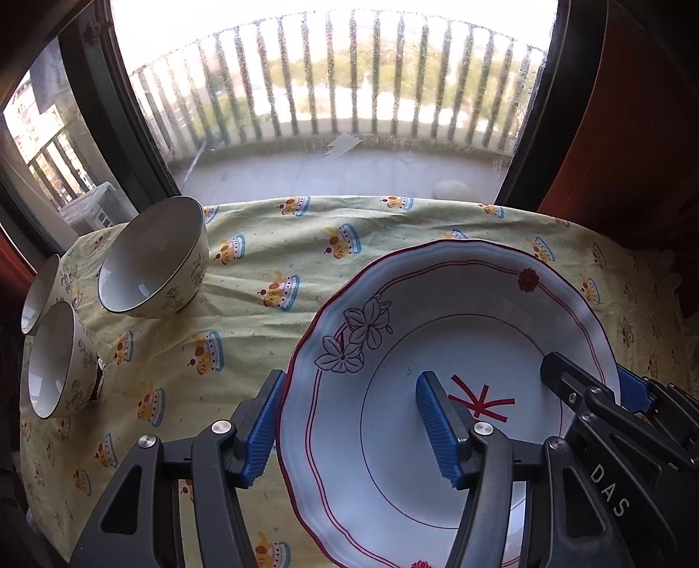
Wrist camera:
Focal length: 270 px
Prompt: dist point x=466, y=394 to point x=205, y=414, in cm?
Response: 19

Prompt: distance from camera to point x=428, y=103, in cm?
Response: 34

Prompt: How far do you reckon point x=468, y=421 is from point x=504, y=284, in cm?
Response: 8

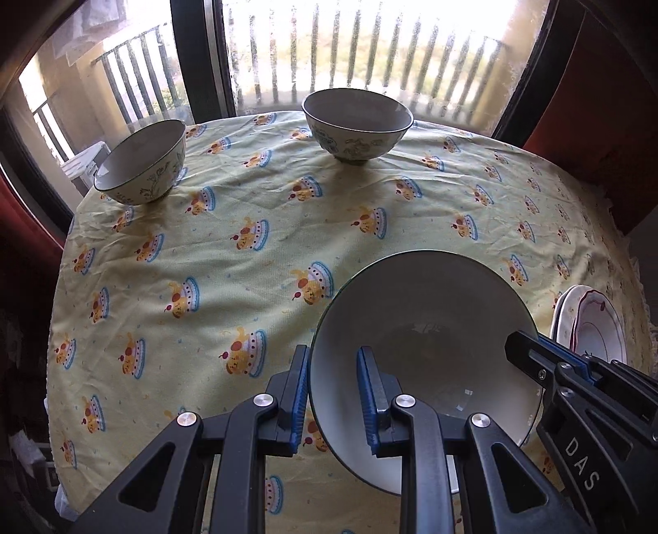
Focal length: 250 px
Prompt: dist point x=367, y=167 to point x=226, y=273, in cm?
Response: 20

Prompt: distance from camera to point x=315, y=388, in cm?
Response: 11

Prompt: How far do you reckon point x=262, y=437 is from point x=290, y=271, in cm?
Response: 16

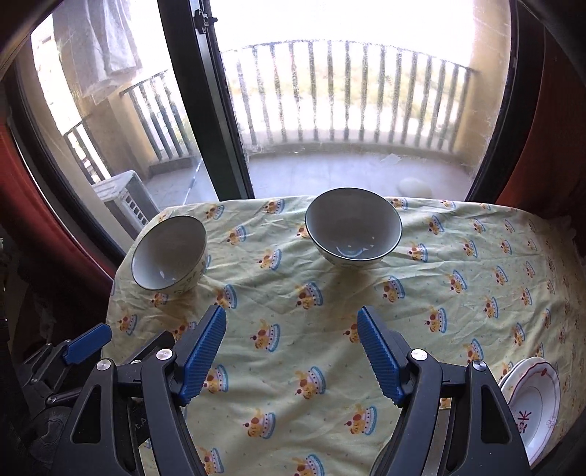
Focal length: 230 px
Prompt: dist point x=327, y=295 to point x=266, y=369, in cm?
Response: 13

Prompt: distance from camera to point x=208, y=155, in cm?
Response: 48

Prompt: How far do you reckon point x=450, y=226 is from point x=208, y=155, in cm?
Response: 54

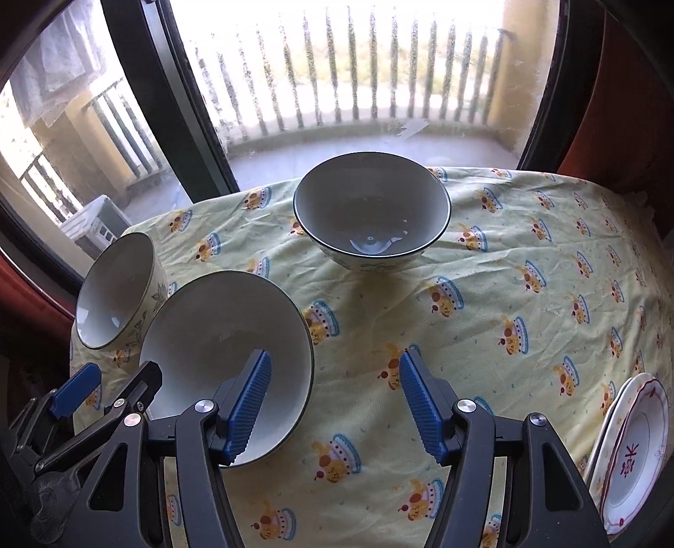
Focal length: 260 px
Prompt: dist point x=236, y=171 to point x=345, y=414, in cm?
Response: 52

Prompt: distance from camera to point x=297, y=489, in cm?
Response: 15

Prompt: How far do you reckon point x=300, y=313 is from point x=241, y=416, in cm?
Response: 8

